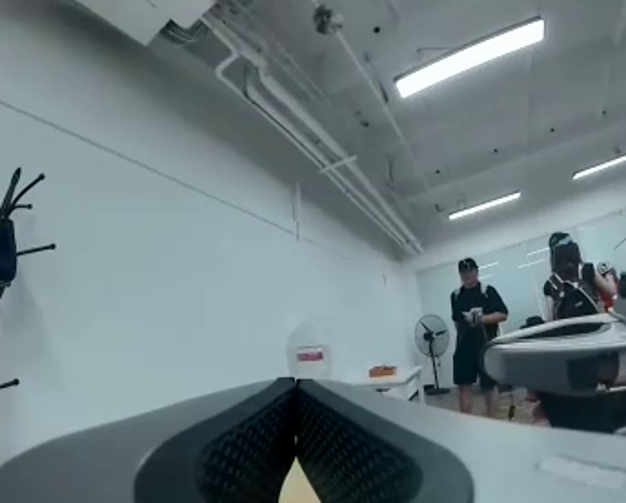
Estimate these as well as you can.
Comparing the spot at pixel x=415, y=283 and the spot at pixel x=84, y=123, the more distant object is the spot at pixel x=415, y=283.
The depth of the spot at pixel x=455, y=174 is 4.39 m.
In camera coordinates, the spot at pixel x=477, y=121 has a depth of 3.27 m.
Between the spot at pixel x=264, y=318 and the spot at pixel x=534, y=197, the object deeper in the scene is the spot at pixel x=534, y=197.
